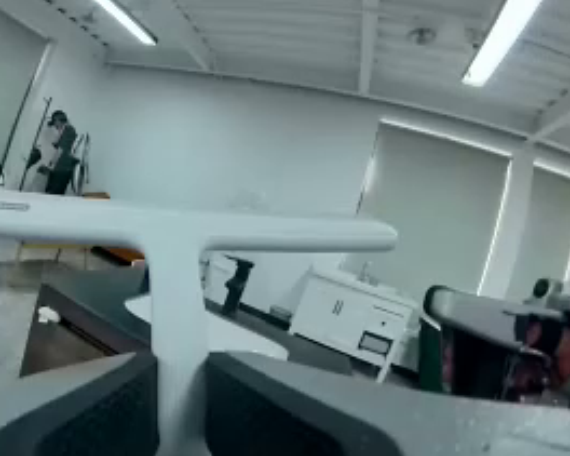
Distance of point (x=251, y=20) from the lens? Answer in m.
2.803 m
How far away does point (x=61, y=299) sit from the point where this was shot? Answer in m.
0.661 m
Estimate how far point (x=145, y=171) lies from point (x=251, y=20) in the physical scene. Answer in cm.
235.4 cm
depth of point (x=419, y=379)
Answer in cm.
310.1 cm
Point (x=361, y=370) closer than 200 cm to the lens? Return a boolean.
False
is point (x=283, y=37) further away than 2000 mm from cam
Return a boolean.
True
